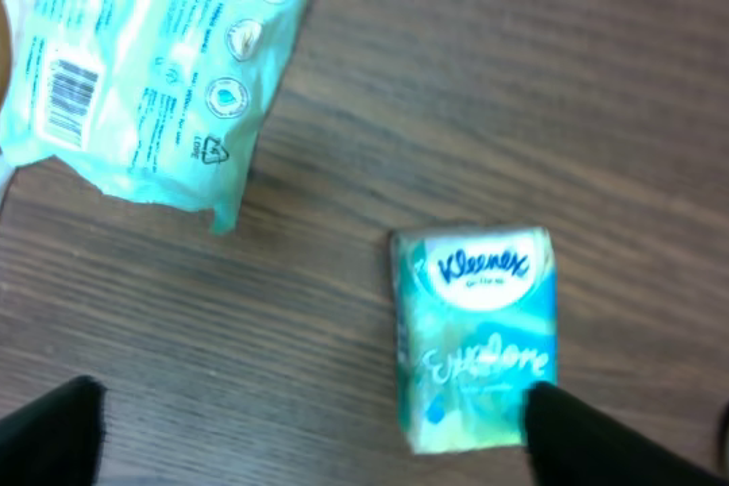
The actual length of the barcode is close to 2 centimetres.
